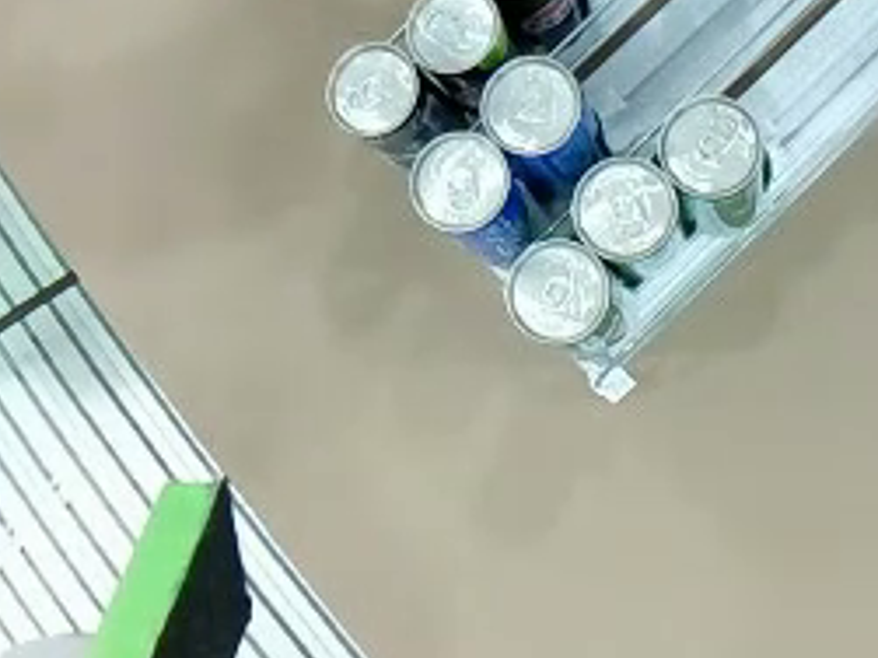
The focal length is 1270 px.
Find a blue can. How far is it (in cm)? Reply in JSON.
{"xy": [540, 120], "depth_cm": 63.4}
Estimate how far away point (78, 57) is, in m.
0.85
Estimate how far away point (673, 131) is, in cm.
62.6
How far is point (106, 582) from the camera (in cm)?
90.9
